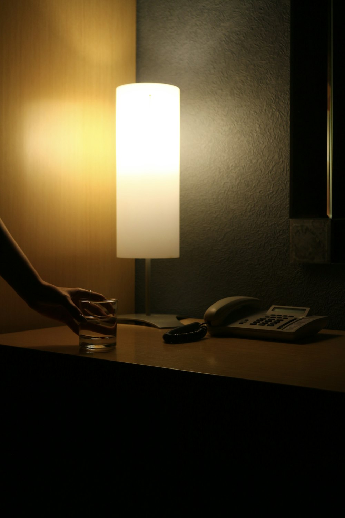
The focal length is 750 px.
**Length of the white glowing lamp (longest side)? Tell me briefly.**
Looks like 1.5 ft.

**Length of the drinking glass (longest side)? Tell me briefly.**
Looks like 0.3 ft.

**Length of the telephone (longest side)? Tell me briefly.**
Looks like 0.7 ft.

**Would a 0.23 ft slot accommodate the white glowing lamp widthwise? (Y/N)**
N

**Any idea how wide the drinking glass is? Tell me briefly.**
Close to 0.2 ft.

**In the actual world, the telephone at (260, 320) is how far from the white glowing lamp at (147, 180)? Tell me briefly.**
1.2 ft or so.

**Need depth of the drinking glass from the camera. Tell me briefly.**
Approximately 4.0 ft.

